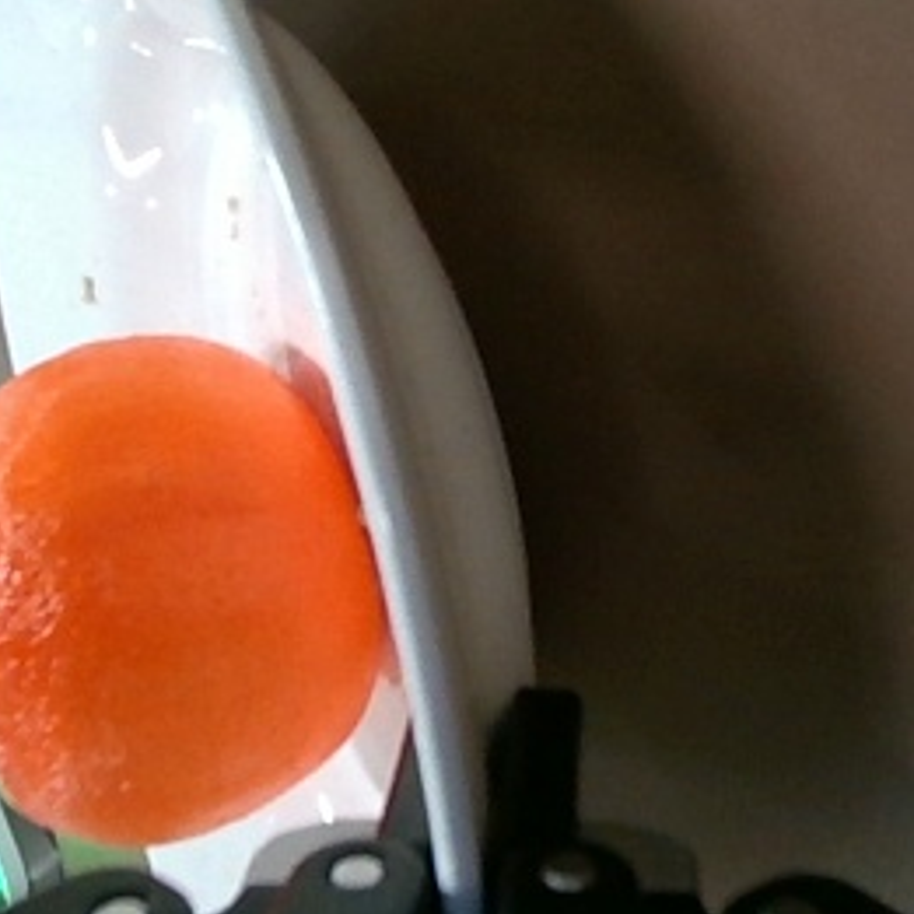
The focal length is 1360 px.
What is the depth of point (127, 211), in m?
0.241
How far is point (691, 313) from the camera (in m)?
0.155
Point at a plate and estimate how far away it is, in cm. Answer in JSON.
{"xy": [183, 180], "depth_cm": 22.5}
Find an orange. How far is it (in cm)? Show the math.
Location: (152, 558)
Edges: (93, 343), (220, 820)
Size in pixels = √((220 − 93)² + (820 − 343)²) = 494 px
True size ≈ 6.4 cm
Depth = focal length × true size / size in pixels = 1360 × 6.4 / 494 = 17.6 cm
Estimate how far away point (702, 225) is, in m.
0.150
